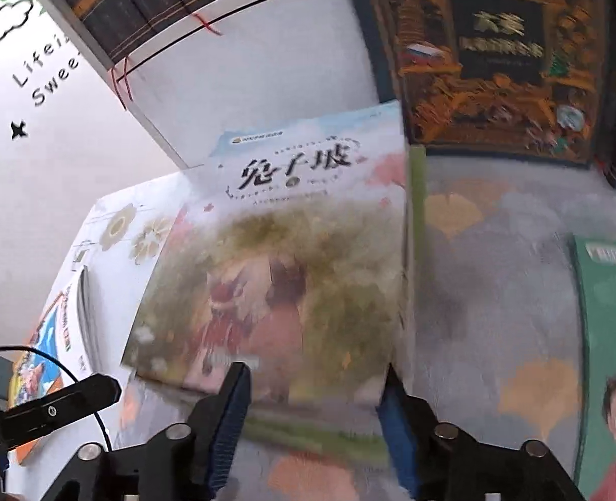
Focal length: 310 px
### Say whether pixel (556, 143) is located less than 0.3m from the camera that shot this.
Yes

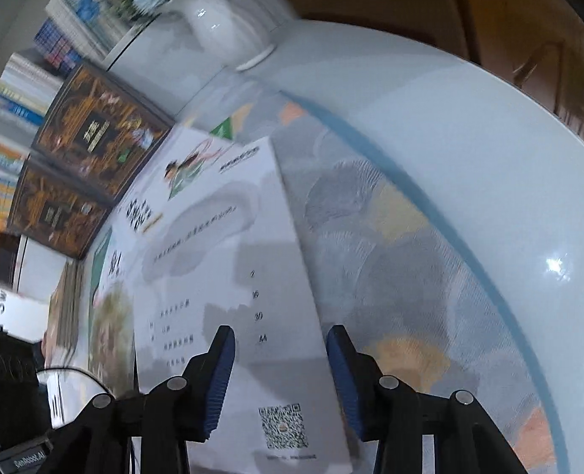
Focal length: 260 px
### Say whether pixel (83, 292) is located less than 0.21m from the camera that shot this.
No

